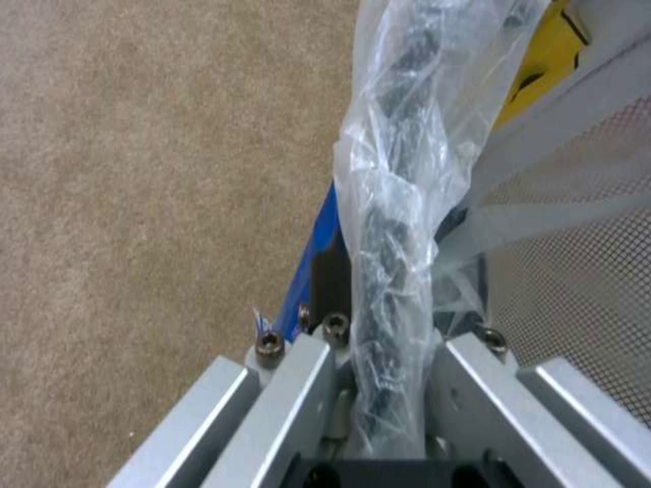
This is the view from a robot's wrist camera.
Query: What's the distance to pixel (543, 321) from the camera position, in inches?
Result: 9.2 in.
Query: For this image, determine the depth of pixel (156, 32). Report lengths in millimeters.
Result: 492 mm.
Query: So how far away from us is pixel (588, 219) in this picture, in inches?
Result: 8.2 in.
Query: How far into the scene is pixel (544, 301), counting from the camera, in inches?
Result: 9.2 in.
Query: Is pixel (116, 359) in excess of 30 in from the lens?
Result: No.
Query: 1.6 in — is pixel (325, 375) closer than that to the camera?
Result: No.
